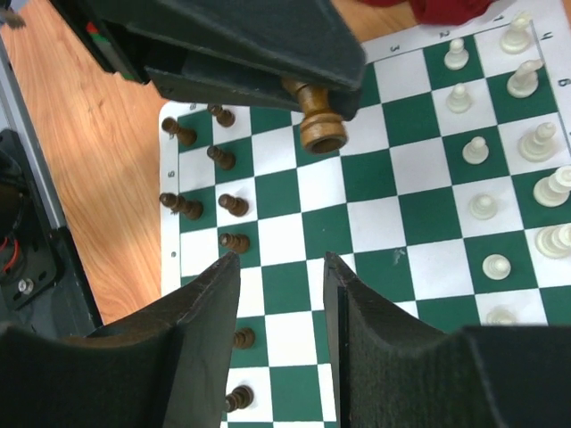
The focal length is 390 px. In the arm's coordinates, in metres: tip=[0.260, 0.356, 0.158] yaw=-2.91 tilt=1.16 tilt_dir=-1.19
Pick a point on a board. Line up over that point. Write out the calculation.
Board: at (367, 202)
Going straight down, the gripper lands at: (346, 287)
Offset right in the picture ≈ 0.017 m
Offset up in the picture ≈ 0.061 m
Picture right, in the arm's axes = (cos(yaw), sin(yaw)) = (cos(-2.91), sin(-2.91)) = (-0.973, -0.230)
Picture up, in the arm's axes = (-sin(yaw), cos(yaw)) = (0.230, -0.973)
Move = offset right × picture right + offset up × picture up = 0.017 × (-0.973, -0.230) + 0.061 × (0.230, -0.973) = (-0.003, -0.063) m
Target = tip + move = (0.260, 0.356) + (-0.003, -0.063) = (0.257, 0.293) m
Distance to move = √((-0.003)² + (-0.063)²) = 0.063 m
Lined up to begin with (within 0.02 m)? 0.063 ≥ 0.02, so no
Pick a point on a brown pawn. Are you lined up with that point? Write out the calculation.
Brown pawn: at (322, 128)
Going straight down, the gripper lands at: (346, 287)
Offset right in the picture ≈ 0.027 m (as if seen from straight overhead; perspective puts the point's pixel left of the landing spot)
Offset up in the picture ≈ 0.034 m
Picture right, in the arm's axes = (cos(yaw), sin(yaw)) = (cos(-2.91), sin(-2.91)) = (-0.973, -0.230)
Picture up, in the arm's axes = (-sin(yaw), cos(yaw)) = (0.230, -0.973)
Move = offset right × picture right + offset up × picture up = 0.027 × (-0.973, -0.230) + 0.034 × (0.230, -0.973) = (-0.018, -0.039) m
Target = tip + move = (0.260, 0.356) + (-0.018, -0.039) = (0.242, 0.317) m
Distance to move = √((-0.018)² + (-0.039)²) = 0.043 m
Lined up (within 0.02 m)? 0.043 ≥ 0.02, so no
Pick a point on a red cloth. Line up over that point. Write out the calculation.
Red cloth: at (448, 17)
Going straight down, the gripper lands at: (346, 287)
Offset right in the picture ≈ 0.085 m
Offset up in the picture ≈ 0.190 m
Picture right, in the arm's axes = (cos(yaw), sin(yaw)) = (cos(-2.91), sin(-2.91)) = (-0.973, -0.230)
Picture up, in the arm's axes = (-sin(yaw), cos(yaw)) = (0.230, -0.973)
Move = offset right × picture right + offset up × picture up = 0.085 × (-0.973, -0.230) + 0.190 × (0.230, -0.973) = (-0.039, -0.204) m
Target = tip + move = (0.260, 0.356) + (-0.039, -0.204) = (0.221, 0.152) m
Distance to move = √((-0.039)² + (-0.204)²) = 0.208 m
Lined up to begin with (within 0.02 m)? 0.208 ≥ 0.02, so no
